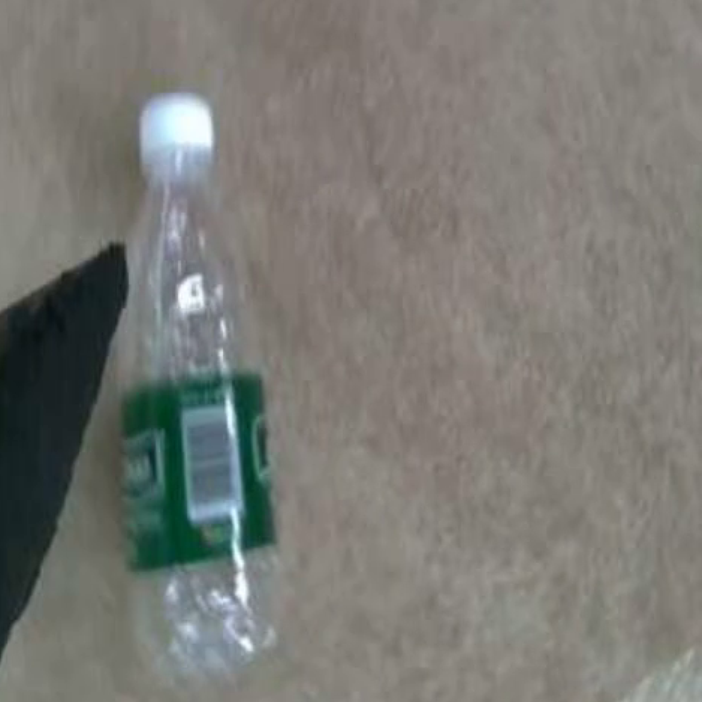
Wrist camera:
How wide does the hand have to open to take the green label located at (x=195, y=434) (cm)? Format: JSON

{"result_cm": 5.7}

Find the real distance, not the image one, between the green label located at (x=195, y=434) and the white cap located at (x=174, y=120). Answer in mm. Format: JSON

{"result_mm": 102}

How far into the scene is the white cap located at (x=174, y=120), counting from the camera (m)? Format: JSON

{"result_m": 0.310}

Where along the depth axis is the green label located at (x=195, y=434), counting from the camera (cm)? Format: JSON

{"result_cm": 27.6}

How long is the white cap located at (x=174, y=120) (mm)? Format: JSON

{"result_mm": 31}

